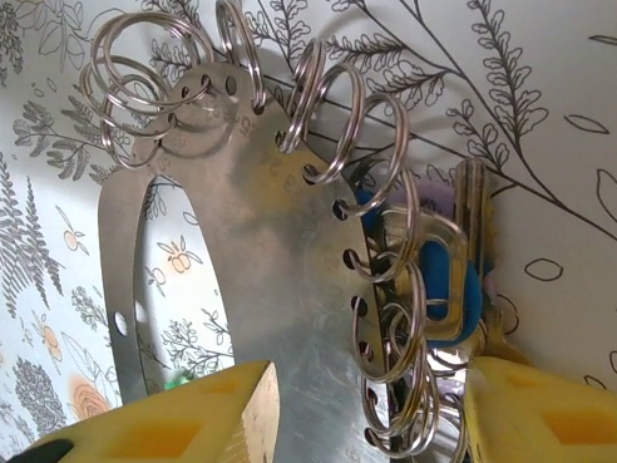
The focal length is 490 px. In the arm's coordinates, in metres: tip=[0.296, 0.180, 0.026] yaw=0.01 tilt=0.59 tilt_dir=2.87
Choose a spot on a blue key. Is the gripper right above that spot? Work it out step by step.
Blue key: at (444, 284)
Spot straight below the gripper: (386, 366)
Error right in the image ≈ 0.010 m
Error up in the image ≈ 0.019 m
Image right, in the arm's axes = (cos(yaw), sin(yaw)) = (cos(0.01), sin(0.01)) = (1.000, 0.010)
Image up, in the arm's axes = (-sin(yaw), cos(yaw)) = (-0.010, 1.000)
Move = error right × image right + error up × image up = 0.010 × (1.000, 0.010) + 0.019 × (-0.010, 1.000) = (0.010, 0.019) m
Goal = tip + move = (0.296, 0.180) + (0.010, 0.019) = (0.306, 0.199) m
Length of the move = √(0.010² + 0.019²) = 0.021 m
Lined up (within 0.02 m)? 0.021 ≥ 0.02, so no
